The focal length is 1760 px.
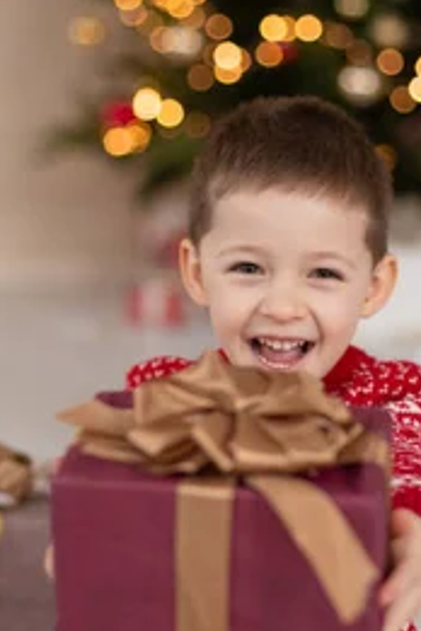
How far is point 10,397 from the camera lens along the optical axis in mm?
3844

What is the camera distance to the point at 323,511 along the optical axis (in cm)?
120

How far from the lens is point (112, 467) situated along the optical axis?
4.09ft

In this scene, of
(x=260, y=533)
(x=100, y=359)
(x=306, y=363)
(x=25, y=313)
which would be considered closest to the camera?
(x=260, y=533)

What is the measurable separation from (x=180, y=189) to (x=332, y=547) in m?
4.18

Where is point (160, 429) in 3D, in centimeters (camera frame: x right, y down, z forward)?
(-3, 8, 124)

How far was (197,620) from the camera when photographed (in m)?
1.23

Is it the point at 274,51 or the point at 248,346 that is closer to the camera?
the point at 248,346

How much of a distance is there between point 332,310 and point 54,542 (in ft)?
1.07

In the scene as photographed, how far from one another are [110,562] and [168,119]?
142 inches

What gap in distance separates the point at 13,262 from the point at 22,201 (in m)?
0.21

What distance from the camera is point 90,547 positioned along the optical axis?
4.05 ft

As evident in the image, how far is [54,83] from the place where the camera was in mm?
5825

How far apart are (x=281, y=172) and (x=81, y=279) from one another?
454cm

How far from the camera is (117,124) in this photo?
4862mm

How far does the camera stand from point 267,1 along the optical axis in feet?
15.5

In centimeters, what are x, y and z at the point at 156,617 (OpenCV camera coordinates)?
(-4, 21, 124)

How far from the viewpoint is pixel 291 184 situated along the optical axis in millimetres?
1432

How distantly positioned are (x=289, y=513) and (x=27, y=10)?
4791 mm

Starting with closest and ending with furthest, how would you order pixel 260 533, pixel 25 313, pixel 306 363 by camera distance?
pixel 260 533 < pixel 306 363 < pixel 25 313

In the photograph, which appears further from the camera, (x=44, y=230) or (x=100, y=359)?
(x=44, y=230)

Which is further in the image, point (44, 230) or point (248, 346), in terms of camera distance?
point (44, 230)

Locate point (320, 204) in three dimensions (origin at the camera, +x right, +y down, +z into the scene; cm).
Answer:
(9, -9, 143)
